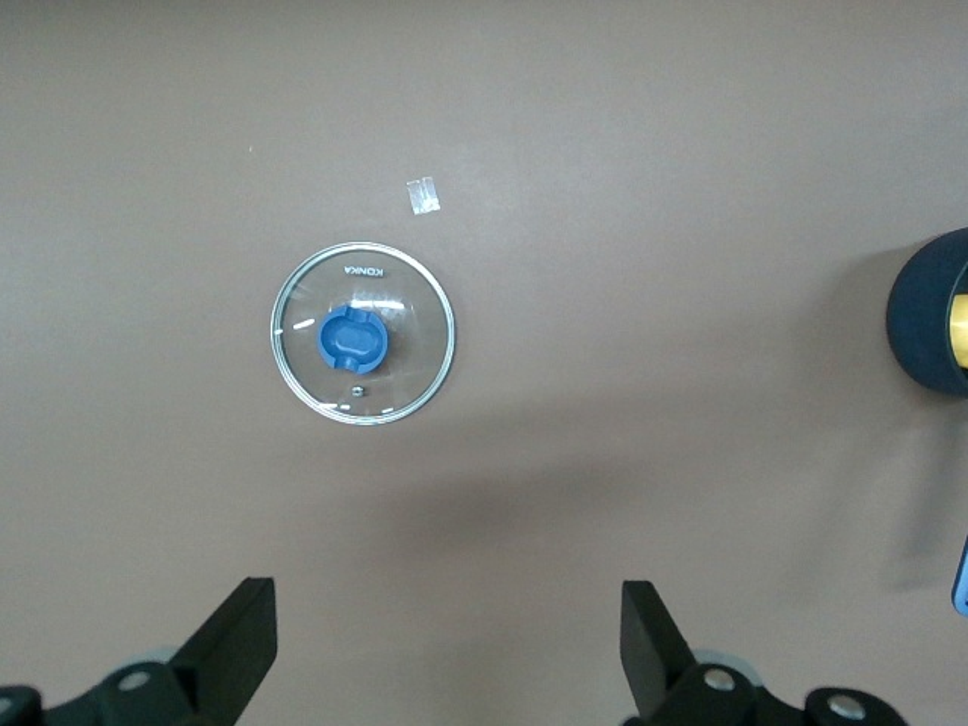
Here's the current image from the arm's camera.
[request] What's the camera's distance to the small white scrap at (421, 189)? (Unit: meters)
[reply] Roughly 0.537 m.
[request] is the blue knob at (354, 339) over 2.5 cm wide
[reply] Yes.
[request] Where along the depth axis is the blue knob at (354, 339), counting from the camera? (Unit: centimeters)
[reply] Approximately 50.9 cm.
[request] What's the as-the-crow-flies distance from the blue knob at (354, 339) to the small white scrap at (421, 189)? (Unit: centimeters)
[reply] Roughly 15.2 cm in a straight line.
